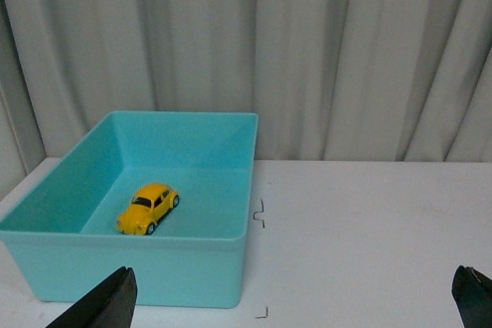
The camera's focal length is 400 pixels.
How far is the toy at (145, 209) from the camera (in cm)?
52.2
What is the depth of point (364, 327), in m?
0.402
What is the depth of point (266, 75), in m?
0.567
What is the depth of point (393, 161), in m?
0.710
